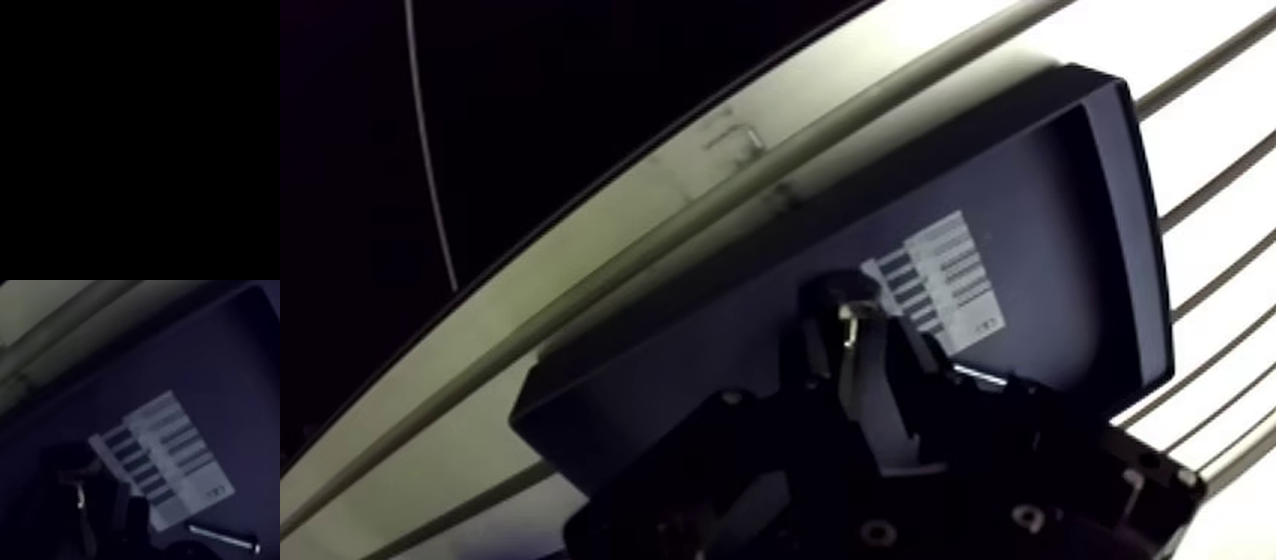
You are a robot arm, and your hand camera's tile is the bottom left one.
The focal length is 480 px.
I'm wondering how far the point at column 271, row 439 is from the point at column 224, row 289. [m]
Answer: ~0.065 m
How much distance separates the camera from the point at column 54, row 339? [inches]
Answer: ~6.7 in
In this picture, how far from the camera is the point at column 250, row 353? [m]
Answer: ~0.161 m
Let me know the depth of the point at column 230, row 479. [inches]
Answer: ~7.1 in
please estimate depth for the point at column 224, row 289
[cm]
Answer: ~13.5 cm
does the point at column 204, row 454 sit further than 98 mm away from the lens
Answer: yes
